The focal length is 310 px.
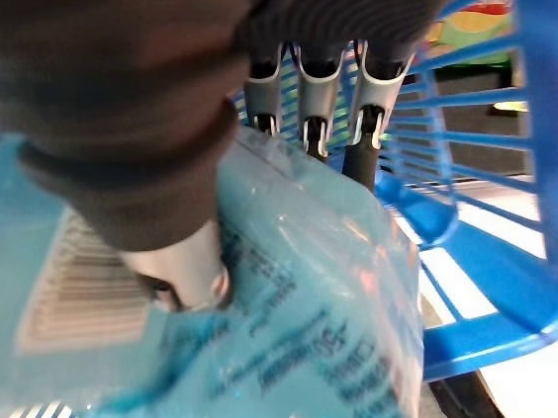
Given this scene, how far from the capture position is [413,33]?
0.261ft

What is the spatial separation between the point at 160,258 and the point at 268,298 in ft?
0.109

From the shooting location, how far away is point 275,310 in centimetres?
8.7

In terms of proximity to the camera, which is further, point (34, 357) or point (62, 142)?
point (34, 357)

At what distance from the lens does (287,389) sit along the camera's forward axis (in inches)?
3.17

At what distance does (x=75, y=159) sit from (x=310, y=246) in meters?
0.059

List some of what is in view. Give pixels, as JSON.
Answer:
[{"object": "blue snack bag", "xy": [291, 297]}]

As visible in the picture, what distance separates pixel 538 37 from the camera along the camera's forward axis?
4.83 inches

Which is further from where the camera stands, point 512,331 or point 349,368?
point 512,331

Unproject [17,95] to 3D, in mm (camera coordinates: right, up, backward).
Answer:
(-37, 16, -42)

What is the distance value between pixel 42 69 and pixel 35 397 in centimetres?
7.9

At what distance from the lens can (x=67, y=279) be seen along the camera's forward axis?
7.9 centimetres

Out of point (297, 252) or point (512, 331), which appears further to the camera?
point (512, 331)

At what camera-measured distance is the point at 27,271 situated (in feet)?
0.253

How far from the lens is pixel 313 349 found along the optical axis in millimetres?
84

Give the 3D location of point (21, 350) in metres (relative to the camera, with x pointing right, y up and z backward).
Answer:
(-0.063, -0.035, -0.073)

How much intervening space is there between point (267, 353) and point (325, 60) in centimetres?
10.4

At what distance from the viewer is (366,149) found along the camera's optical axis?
0.141 meters
